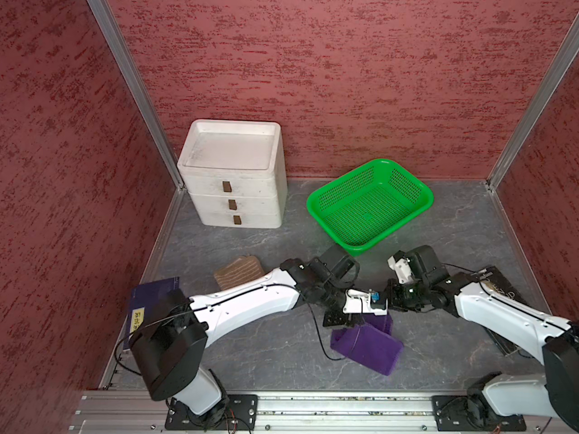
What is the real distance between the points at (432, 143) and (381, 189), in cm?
23.5
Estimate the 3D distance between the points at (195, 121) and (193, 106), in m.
0.071
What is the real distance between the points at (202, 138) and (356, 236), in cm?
57.2
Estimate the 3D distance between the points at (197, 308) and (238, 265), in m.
0.519
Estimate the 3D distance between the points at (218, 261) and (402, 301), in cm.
56.4
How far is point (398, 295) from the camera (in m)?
0.780
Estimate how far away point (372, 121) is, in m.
1.071
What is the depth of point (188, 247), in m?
1.045
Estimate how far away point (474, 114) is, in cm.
105.5
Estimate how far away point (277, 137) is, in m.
0.978
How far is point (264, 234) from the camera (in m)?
1.080
